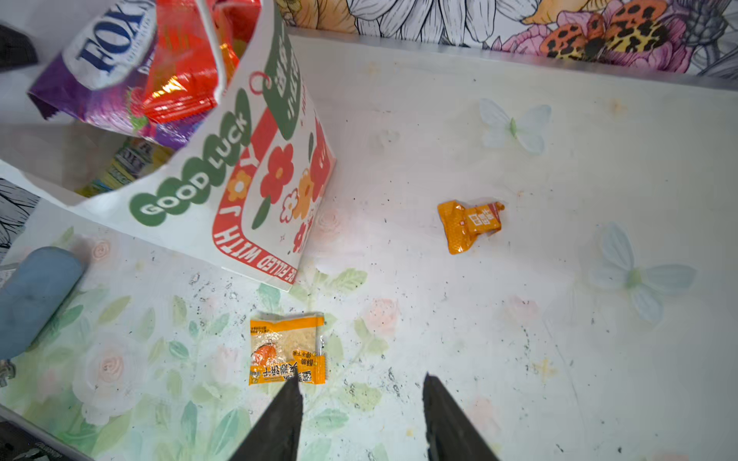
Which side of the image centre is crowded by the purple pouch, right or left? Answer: left
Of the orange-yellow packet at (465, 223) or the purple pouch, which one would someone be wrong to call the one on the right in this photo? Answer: the purple pouch
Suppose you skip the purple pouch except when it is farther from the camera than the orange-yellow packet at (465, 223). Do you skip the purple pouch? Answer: yes
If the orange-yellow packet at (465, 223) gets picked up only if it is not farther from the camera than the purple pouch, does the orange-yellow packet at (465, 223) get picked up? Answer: no
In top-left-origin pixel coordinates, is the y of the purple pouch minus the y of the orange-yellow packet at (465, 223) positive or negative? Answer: negative
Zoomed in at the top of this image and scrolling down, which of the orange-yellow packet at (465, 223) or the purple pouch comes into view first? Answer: the purple pouch
